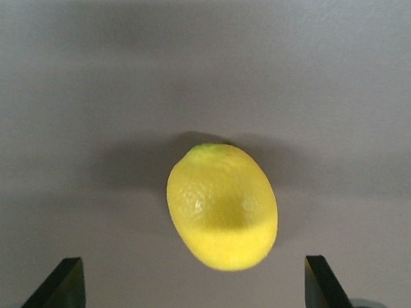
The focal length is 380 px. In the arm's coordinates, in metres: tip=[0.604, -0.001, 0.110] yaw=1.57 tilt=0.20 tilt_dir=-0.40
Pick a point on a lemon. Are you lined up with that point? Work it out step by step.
Lemon: at (222, 220)
Going straight down, the gripper lands at: (208, 195)
Offset right in the picture: about 0.008 m
Offset up in the picture: about -0.013 m
Picture right, in the arm's axes = (cos(yaw), sin(yaw)) = (cos(1.57), sin(1.57)) = (0.001, 1.000)
Picture up, in the arm's axes = (-sin(yaw), cos(yaw)) = (-1.000, 0.001)
Move = offset right * picture right + offset up * picture up = 0.008 * (0.001, 1.000) + (-0.013) * (-1.000, 0.001) = (0.013, 0.008) m
Goal = tip + move = (0.604, -0.001) + (0.013, 0.008) = (0.617, 0.007) m
Length of the move = sqrt(0.013^2 + 0.008^2) = 0.015 m
Lined up (within 0.02 m)? 0.015 < 0.02, so yes
